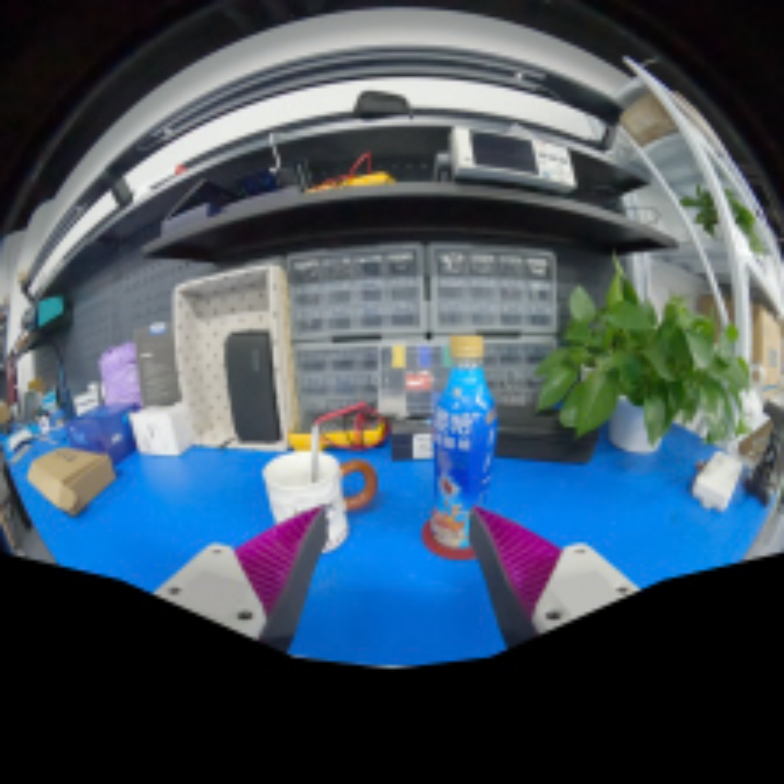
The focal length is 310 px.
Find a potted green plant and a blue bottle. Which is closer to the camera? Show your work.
Potted green plant: pixel (631, 365), depth: about 33.6 cm
Blue bottle: pixel (463, 421), depth: about 25.0 cm
Comparison: 25.0 < 33.6
Answer: blue bottle
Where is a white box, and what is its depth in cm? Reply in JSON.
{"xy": [155, 428], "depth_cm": 49.4}
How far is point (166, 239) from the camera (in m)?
0.422
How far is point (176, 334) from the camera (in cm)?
51.2
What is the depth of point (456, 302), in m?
0.580
